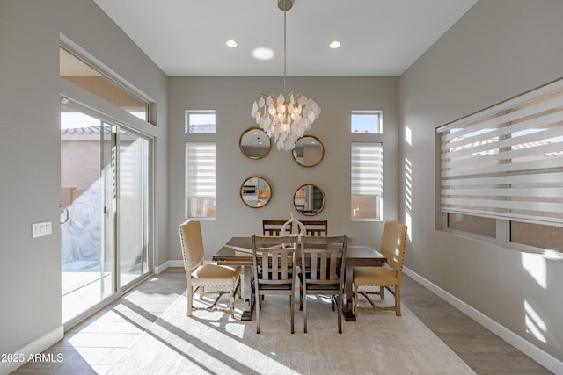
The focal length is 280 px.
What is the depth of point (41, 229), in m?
2.283
